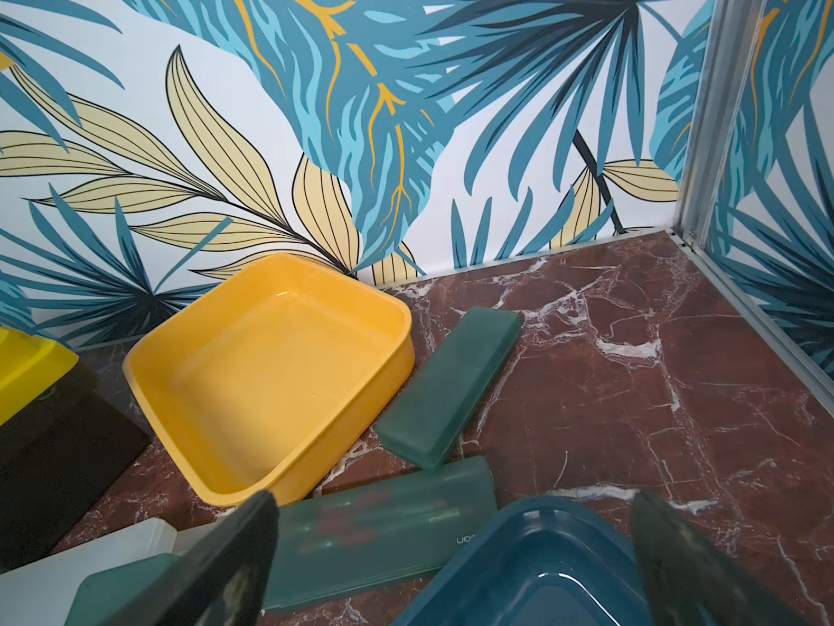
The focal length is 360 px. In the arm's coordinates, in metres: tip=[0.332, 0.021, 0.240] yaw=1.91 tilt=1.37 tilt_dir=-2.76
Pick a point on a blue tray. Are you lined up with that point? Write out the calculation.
Blue tray: at (528, 507)
Where the gripper would land if it went straight down: below the image
Gap right in the image ≈ 0.020 m
Gap up in the image ≈ 0.065 m
Image right, in the arm's axes = (cos(yaw), sin(yaw)) = (cos(1.91), sin(1.91)) = (-0.333, 0.943)
Image up, in the arm's axes = (-sin(yaw), cos(yaw)) = (-0.943, -0.333)
Move = gap right × image right + gap up × image up = 0.020 × (-0.333, 0.943) + 0.065 × (-0.943, -0.333) = (-0.068, -0.003) m
Target = tip + move = (0.332, 0.021) + (-0.068, -0.003) = (0.264, 0.018) m
Distance to move = √((-0.068)² + (-0.003)²) = 0.068 m
Lined up (within 0.02 m)? 0.068 ≥ 0.02, so no
